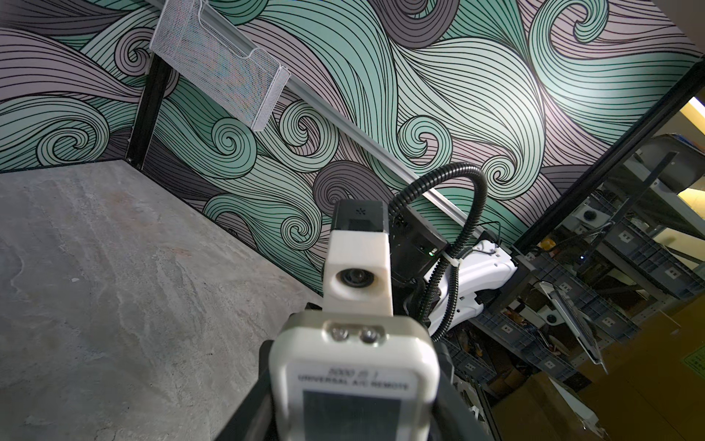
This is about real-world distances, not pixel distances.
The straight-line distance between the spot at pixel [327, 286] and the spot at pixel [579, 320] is 75.0 centimetres.
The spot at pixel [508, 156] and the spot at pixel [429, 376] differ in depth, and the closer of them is the spot at pixel [429, 376].
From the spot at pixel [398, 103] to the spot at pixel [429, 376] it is 64.6 centimetres.
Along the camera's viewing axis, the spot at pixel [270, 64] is 55.3 centimetres out.
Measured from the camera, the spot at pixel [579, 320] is 58.0 centimetres away.
